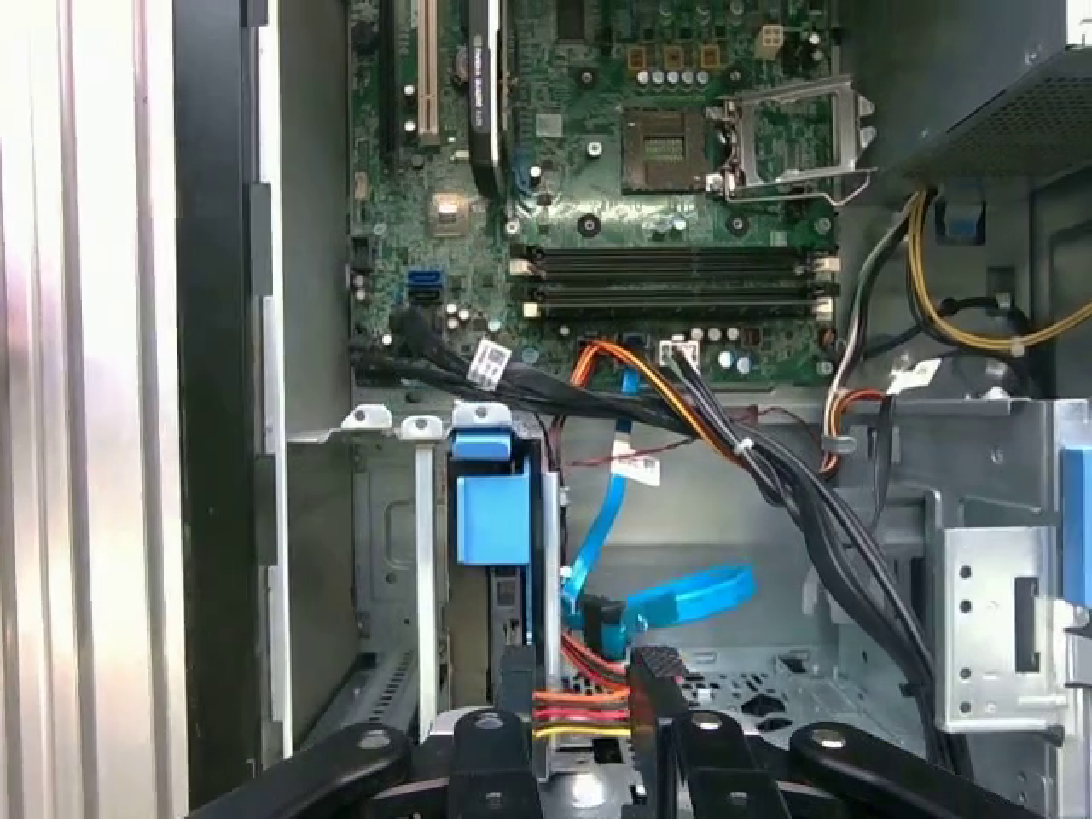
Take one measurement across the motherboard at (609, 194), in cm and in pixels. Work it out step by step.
Physical size ≈ 22.8 cm
Endpoints: (352, 194), (818, 194)
Apparent size = 818 - 352 = 466 px
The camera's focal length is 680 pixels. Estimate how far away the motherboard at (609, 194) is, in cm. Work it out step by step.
Depth = focal length * physical size / apparent size = 680 * 22.8 / 466 = 33.3 cm
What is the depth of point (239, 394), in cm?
18.4
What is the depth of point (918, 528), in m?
0.347
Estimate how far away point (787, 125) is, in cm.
33.8
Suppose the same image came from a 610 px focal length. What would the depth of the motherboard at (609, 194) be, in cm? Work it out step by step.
Depth = focal length * physical size / apparent size = 610 * 22.8 / 466 = 29.8 cm
